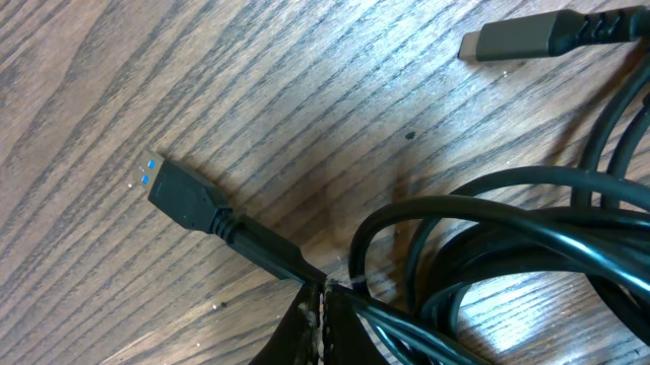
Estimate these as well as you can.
Give me the range from the camera to the point at 415,284. Roughly is fine.

0.12 meters

How far into the scene is the point at 531,126, counting from the camera? Roughly is fine.

0.11 meters

Of the point at 291,83 and the point at 506,239, which sits deeper in the scene?

the point at 291,83

What is the direct line distance between the point at 531,126 and the point at 415,284? Roughly is fine.

0.07 meters

Depth of the point at 163,194 from the viewer? Roughly is fine.

0.12 meters

